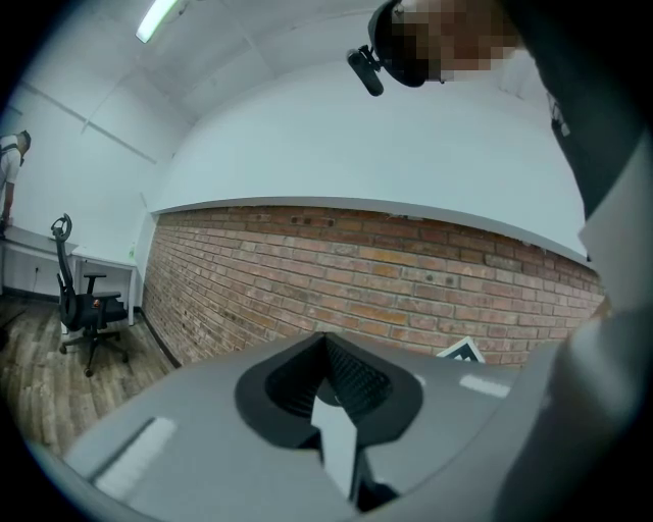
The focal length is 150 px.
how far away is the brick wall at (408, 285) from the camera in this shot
54.9 cm
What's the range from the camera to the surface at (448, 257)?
51.8 cm
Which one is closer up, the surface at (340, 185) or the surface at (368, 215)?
the surface at (340, 185)
